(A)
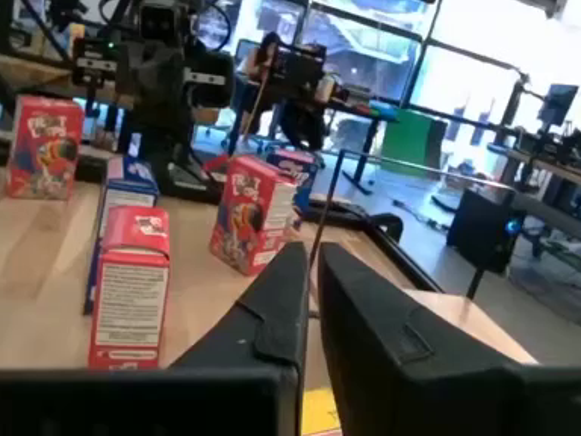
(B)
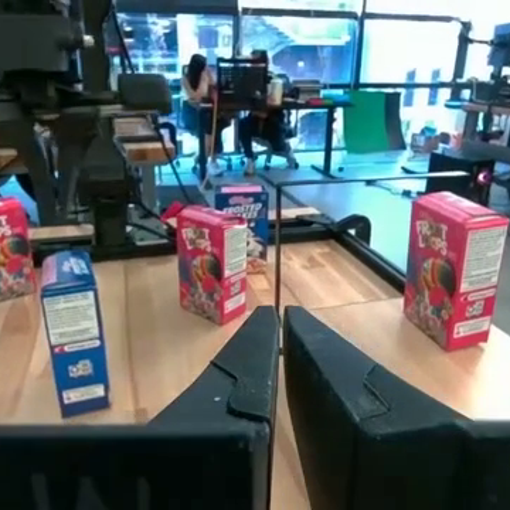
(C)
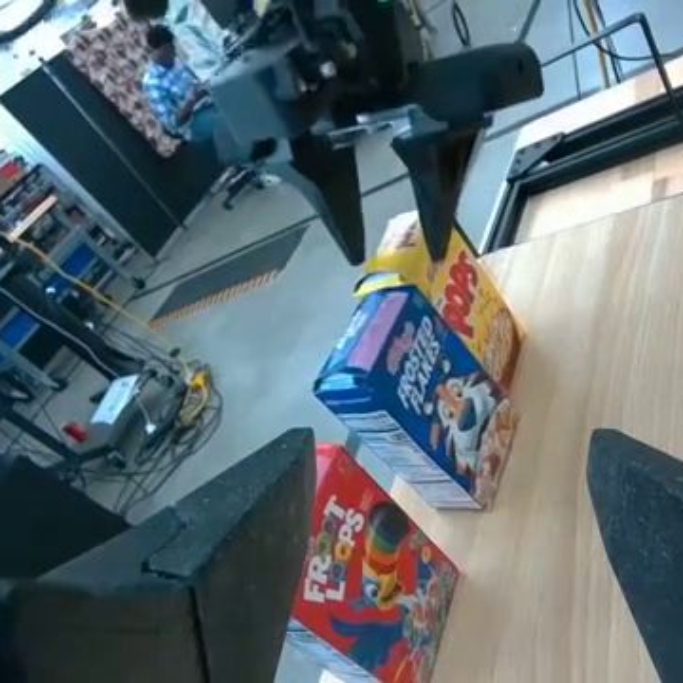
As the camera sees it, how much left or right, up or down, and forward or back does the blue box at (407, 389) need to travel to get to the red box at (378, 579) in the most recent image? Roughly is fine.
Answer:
1 centimetre left / 9 centimetres down / 3 centimetres back
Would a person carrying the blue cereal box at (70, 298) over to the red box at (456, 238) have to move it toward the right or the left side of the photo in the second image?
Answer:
right
